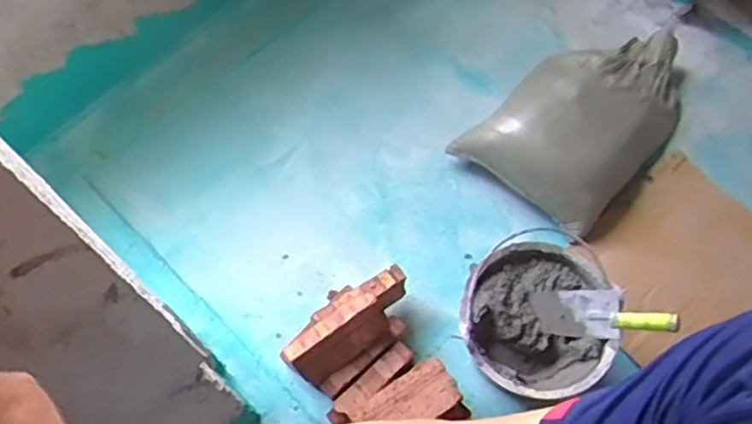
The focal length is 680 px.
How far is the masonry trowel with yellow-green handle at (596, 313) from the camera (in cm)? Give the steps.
Edge pixels: (538, 319), (677, 314)
Real span: about 27.2 cm
Apparent span = sqrt((677 - 538)^2 + (319 - 314)^2) = 139 px
Depth = focal length * real span / apparent span = 680 * 27.2 / 139 = 133.1 cm
